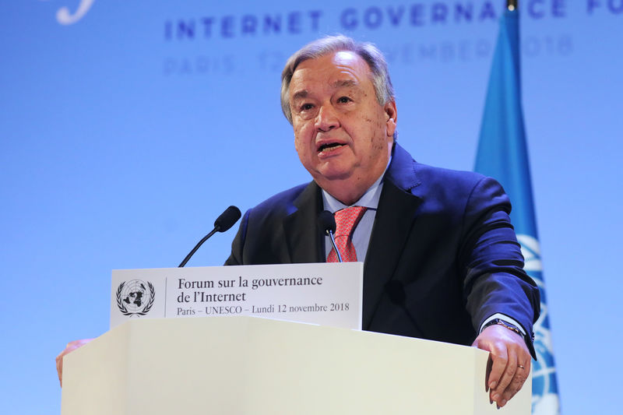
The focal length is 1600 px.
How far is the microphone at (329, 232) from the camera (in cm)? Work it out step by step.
Opposite edges: (326, 210), (337, 261)
Actual size across the view ≈ 13.9 cm
Size in the image = √((337 - 326)² + (261 - 210)²) = 52 px
Depth = focal length · actual size / size in the image = 1600 · 13.9 / 52 = 427.7 cm
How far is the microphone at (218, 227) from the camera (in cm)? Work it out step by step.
Opposite edges: (178, 267), (238, 207)
Actual size across the view ≈ 23.9 cm
Size in the image = √((238 - 178)² + (267 - 207)²) = 85 px
Depth = focal length · actual size / size in the image = 1600 · 23.9 / 85 = 449.9 cm
